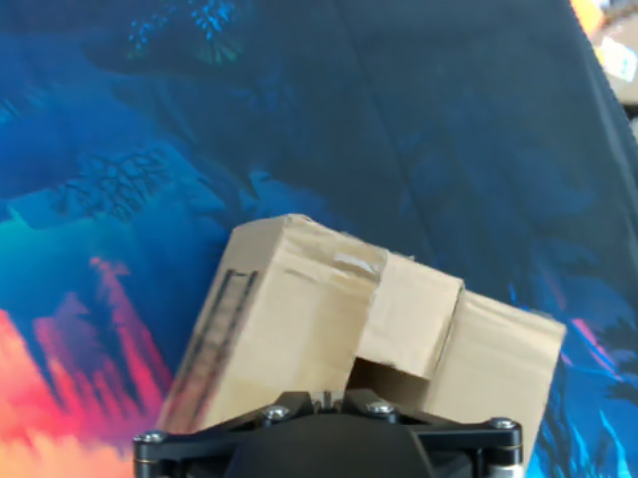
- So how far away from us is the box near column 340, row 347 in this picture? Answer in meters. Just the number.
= 0.297
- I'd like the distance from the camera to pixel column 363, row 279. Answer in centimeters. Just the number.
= 30.5
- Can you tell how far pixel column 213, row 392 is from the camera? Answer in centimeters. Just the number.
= 27.9
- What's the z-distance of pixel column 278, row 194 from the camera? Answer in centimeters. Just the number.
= 44.3
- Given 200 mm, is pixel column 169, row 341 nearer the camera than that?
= No.
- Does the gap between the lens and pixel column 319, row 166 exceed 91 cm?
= No.
